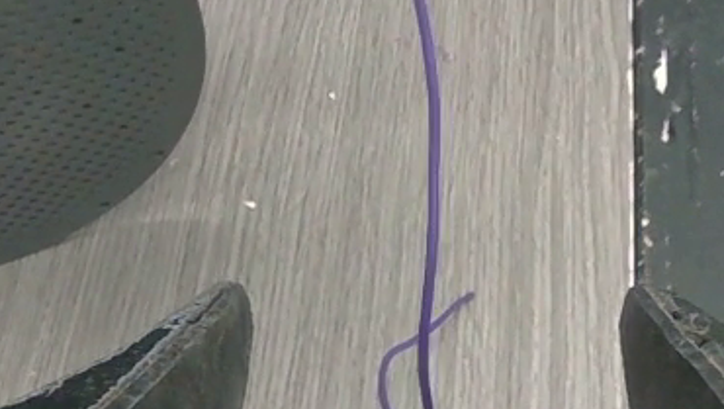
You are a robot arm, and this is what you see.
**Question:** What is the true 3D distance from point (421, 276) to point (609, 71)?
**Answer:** 10.3 cm.

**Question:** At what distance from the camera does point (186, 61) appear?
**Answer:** 23.5 cm.

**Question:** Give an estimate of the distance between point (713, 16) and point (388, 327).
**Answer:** 16.7 cm.

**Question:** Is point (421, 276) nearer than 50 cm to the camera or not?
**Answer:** Yes.

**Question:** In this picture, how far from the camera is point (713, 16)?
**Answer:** 30.1 cm.

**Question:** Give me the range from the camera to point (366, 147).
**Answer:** 29.7 cm.

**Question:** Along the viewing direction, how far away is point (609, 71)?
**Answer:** 29.8 cm.

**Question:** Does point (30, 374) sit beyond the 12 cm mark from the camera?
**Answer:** Yes.

